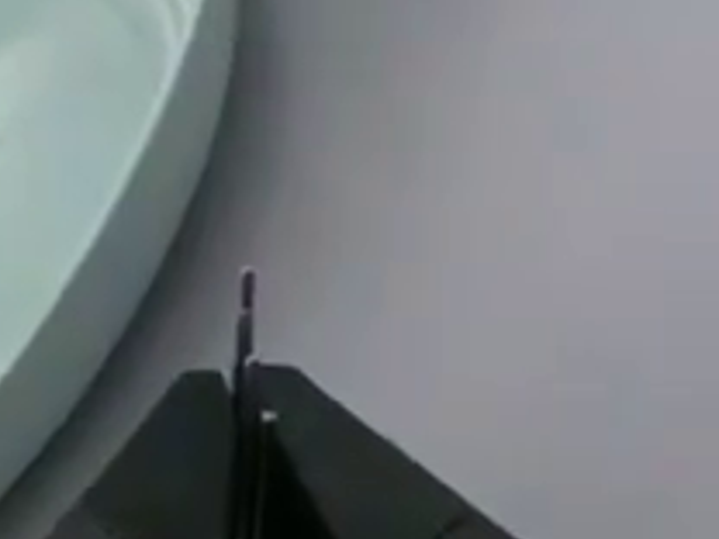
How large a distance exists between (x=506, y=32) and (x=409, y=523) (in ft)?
0.438

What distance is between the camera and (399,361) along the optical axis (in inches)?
6.67

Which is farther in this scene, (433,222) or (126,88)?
(126,88)

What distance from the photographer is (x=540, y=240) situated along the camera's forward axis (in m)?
0.168

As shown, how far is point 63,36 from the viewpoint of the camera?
0.913ft

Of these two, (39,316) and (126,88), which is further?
(126,88)

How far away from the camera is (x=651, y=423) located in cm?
14.5

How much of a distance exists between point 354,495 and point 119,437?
120 mm

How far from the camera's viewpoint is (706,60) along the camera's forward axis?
0.169 m

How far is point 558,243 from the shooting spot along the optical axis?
166mm

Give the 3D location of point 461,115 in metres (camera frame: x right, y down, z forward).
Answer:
(0.016, -0.025, 0.189)

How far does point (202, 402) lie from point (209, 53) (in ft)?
0.342

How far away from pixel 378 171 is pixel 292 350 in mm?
35

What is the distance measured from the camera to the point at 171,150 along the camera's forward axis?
0.177 metres

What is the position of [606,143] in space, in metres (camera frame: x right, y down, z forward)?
(0.034, -0.018, 0.171)

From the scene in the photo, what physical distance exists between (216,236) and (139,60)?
67 mm

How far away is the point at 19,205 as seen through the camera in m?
0.247

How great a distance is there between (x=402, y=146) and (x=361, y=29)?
34mm

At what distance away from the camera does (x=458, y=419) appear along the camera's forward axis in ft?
0.521

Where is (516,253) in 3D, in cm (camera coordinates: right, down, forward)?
(2.1, -0.2, 16.9)
